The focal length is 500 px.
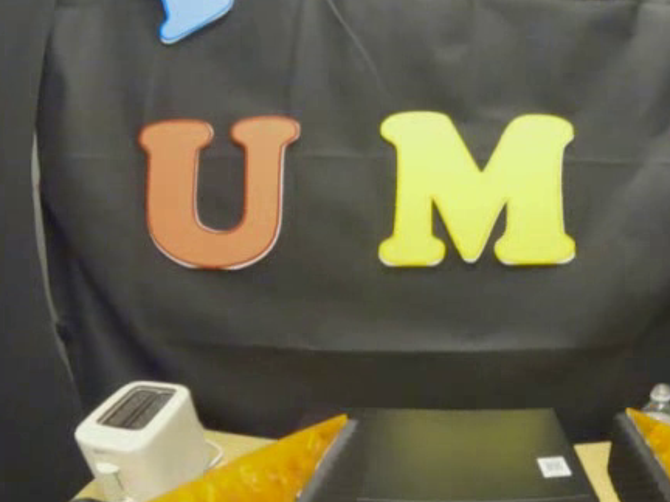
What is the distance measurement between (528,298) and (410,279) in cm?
20.8

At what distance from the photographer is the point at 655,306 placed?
0.761m

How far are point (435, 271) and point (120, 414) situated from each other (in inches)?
22.94

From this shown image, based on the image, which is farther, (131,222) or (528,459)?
(131,222)

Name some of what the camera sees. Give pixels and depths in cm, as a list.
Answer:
- small square tag [552,467]: 43.7 cm
- toaster oven [464,501]: 40.4 cm
- white pop-up toaster [141,440]: 56.9 cm

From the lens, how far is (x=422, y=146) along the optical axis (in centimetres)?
83.6

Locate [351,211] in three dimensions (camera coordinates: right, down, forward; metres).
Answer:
(0.027, -0.077, 0.859)

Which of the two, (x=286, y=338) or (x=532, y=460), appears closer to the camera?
(x=532, y=460)

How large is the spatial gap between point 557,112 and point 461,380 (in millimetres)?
578

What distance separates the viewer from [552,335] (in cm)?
80.5

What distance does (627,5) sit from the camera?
741 millimetres

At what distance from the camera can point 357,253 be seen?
86.1cm

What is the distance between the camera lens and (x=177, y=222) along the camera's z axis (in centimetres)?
91.1

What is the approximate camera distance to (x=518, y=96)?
0.799 metres

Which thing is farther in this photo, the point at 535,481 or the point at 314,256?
the point at 314,256

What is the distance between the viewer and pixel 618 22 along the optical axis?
2.456ft

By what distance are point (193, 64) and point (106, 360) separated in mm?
695

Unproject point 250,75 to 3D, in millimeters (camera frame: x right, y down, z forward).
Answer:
(-176, -363, 872)
